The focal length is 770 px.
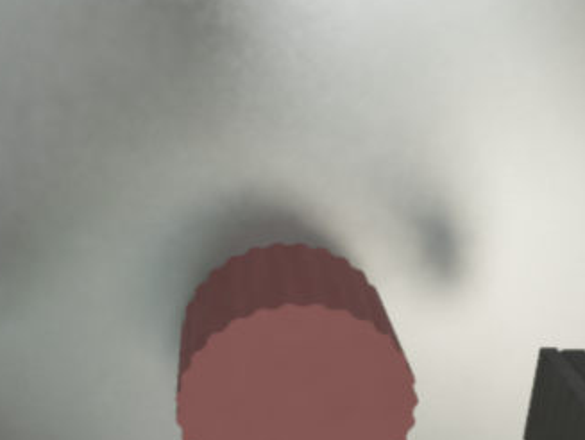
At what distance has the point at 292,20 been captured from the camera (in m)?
0.110

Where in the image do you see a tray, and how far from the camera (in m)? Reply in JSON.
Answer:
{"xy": [172, 102], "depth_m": 0.112}

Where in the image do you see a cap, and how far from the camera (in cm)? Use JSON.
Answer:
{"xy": [292, 376], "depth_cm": 10.6}

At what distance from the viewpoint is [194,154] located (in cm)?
11.5

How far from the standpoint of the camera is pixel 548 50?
11.5cm

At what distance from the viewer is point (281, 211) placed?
120mm

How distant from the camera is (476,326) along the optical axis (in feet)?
0.427

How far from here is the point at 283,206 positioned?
4.70 inches

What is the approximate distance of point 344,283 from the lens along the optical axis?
0.374 ft
